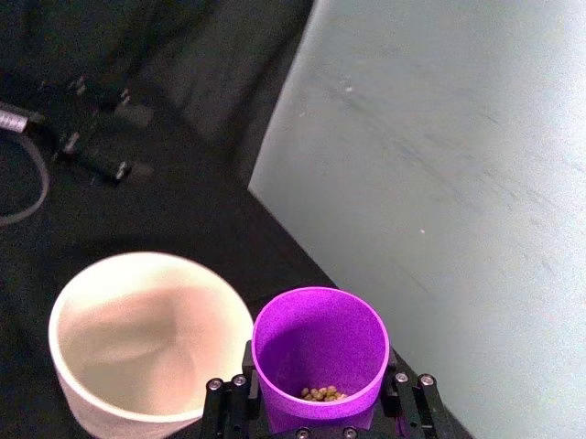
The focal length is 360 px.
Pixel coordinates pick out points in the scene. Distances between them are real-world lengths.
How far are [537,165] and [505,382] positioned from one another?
15.16 inches

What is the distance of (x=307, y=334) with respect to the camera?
0.167m

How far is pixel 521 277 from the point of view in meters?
0.607

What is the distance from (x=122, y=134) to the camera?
56.3 cm

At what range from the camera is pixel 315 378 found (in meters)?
0.174

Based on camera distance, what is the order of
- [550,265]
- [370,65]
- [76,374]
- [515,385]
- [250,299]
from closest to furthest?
[76,374], [250,299], [550,265], [515,385], [370,65]

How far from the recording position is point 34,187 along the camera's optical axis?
1.291ft

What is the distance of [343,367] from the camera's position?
0.551 ft

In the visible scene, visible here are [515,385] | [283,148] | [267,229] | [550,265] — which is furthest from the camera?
[283,148]

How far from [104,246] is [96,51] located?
526mm

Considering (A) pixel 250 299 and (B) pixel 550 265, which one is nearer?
(A) pixel 250 299

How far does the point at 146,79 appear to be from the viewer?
2.582ft

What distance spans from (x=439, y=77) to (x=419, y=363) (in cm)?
56.9

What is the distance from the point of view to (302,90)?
0.879m

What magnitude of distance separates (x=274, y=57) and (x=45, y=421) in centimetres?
75.7

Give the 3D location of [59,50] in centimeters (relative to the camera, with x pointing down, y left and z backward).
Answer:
(-32.1, 44.2, -67.7)

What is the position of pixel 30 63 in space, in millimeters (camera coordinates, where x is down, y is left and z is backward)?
(-285, 476, -650)

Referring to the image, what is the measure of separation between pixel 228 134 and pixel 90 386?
708mm

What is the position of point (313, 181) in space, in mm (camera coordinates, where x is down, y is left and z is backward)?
(-93, -52, -879)

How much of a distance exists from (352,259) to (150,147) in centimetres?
48.7

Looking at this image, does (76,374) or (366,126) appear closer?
(76,374)

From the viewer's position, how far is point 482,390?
2.179 feet

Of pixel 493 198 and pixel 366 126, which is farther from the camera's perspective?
pixel 366 126
